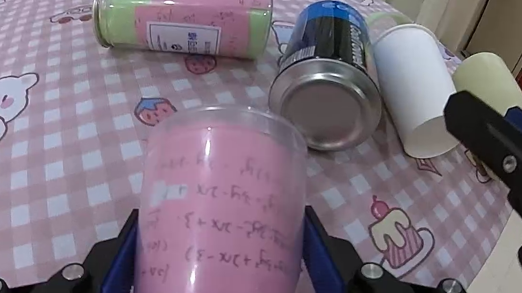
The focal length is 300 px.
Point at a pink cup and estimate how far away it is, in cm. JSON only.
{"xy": [223, 216], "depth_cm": 8.5}
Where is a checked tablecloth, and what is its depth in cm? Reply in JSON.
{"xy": [37, 135], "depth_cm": 16.5}
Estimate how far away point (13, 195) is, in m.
0.134
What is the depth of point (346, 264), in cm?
7.6
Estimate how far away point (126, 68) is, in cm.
21.9
